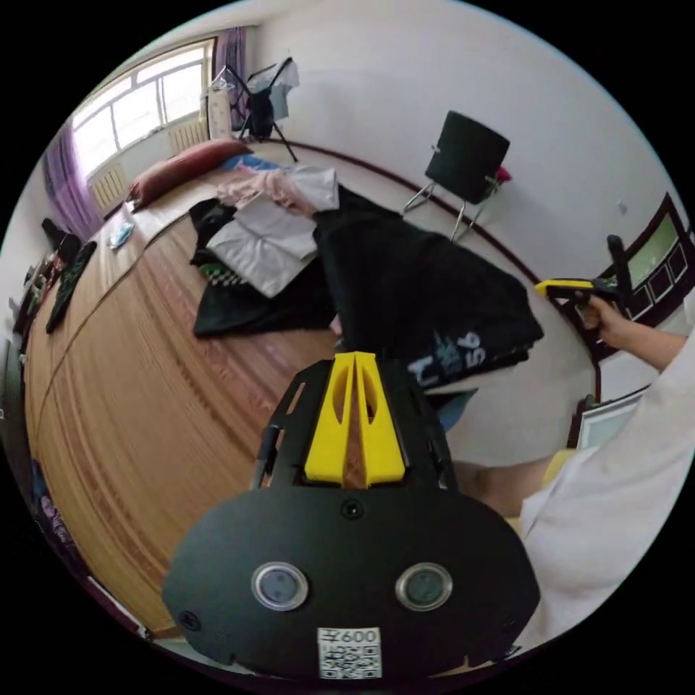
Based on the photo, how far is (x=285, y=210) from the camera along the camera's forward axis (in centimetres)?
88.1

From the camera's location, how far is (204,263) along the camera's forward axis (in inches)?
31.88

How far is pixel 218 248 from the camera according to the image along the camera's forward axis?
2.571 feet

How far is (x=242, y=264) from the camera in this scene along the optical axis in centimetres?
80.7

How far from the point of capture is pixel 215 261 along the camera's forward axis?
812 mm

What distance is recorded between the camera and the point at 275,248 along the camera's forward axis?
84.9 cm

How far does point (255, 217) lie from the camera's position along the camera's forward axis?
0.84 meters

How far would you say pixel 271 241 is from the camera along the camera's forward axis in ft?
2.77
